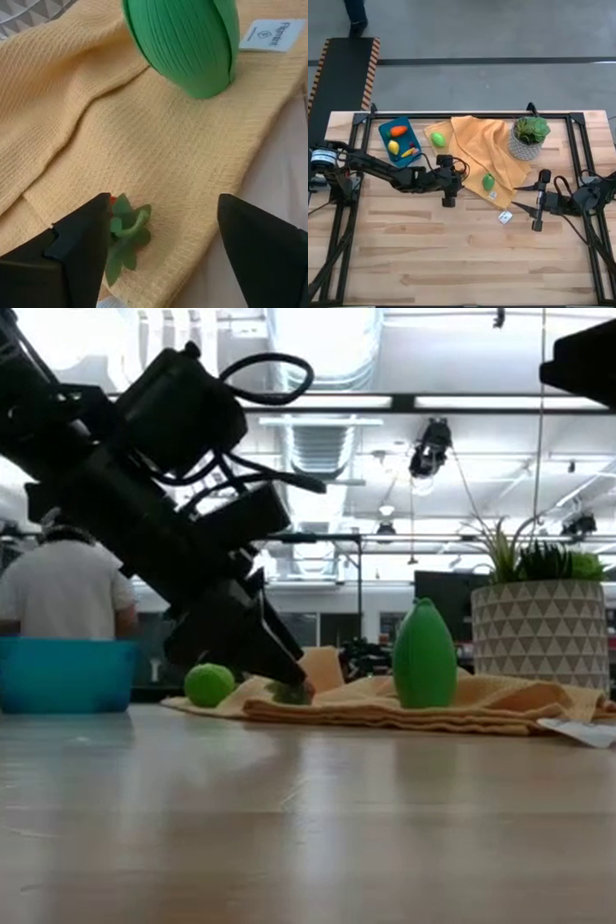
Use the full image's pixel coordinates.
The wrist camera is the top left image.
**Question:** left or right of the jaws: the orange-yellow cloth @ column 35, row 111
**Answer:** left

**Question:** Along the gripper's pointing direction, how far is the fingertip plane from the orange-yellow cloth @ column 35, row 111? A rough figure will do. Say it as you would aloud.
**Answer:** thirteen centimetres

